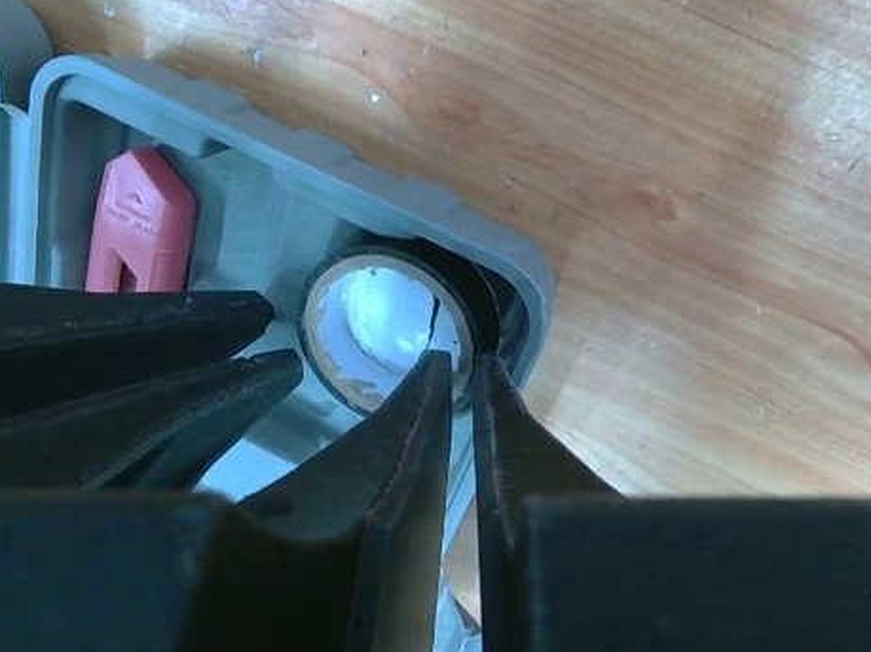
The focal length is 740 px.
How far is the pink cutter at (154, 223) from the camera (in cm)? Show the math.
Real size ≈ 2.3 cm
Opposite edges: (96, 216), (192, 228)
Size in pixels = √((192 − 96)² + (228 − 216)²) = 97 px
Depth = focal length × real size ÷ size in pixels = 740 × 2.3 ÷ 97 = 17.5 cm
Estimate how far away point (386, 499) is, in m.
0.08
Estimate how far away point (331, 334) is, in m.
0.16
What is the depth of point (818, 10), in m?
0.13
